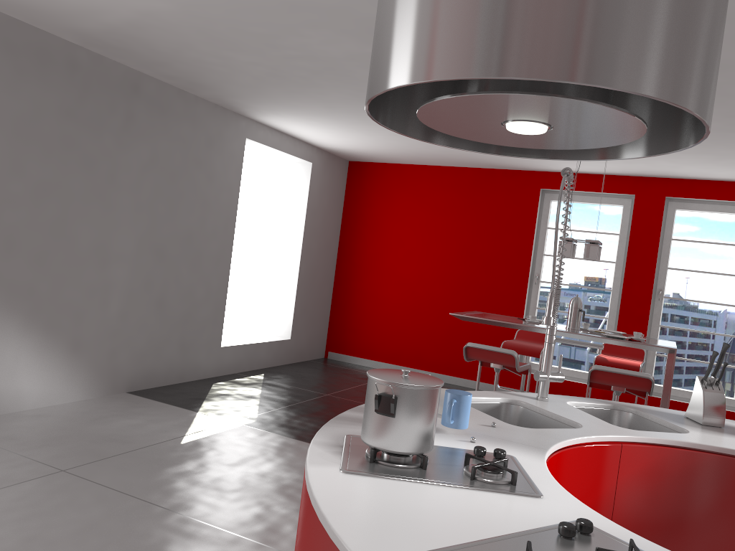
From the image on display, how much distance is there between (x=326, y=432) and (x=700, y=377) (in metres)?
1.64

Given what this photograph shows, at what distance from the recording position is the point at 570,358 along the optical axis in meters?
7.17

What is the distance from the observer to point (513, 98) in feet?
3.54

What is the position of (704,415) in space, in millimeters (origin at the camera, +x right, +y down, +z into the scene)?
(1302, 542, 2458)

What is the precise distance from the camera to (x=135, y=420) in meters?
4.57

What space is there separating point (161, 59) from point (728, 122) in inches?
157

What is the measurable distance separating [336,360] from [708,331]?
4.31 meters

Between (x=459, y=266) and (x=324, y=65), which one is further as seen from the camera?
(x=459, y=266)

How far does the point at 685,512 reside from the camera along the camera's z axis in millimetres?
2152

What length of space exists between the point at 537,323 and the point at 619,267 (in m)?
2.16

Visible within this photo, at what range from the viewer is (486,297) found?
24.5 feet

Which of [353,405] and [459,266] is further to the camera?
[459,266]

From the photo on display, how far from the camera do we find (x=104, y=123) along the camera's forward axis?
478cm

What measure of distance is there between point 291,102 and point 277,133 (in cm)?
139

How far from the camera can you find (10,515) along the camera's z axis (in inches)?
114

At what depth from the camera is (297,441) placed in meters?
4.55

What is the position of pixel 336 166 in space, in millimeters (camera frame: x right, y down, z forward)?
(-394, -1381, 8029)

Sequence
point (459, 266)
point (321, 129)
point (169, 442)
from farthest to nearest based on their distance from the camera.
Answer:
point (459, 266), point (321, 129), point (169, 442)

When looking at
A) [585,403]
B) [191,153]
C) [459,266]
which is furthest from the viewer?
[459,266]

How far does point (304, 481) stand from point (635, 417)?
1739mm

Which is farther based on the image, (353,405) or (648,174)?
(648,174)

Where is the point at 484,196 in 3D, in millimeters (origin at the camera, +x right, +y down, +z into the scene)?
(1379, -938, 7524)

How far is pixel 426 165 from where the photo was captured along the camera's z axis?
25.7 feet
